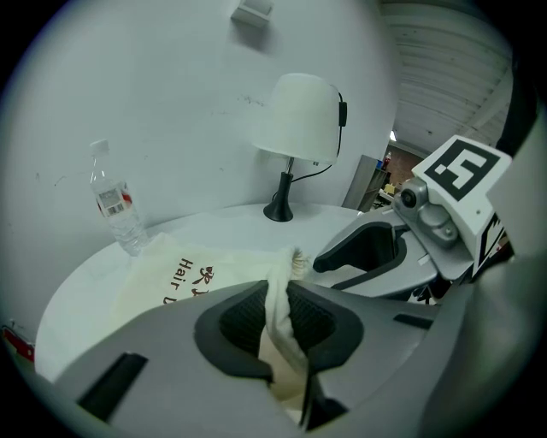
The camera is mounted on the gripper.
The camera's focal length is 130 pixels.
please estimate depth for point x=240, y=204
432 mm
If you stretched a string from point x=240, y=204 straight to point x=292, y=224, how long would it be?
189 mm
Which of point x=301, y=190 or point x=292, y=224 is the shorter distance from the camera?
Point x=292, y=224
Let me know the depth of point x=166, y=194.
268 mm
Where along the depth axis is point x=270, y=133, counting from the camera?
225 mm
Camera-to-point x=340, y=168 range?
722 mm
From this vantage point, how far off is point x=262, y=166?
405 mm
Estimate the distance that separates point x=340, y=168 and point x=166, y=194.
863 mm
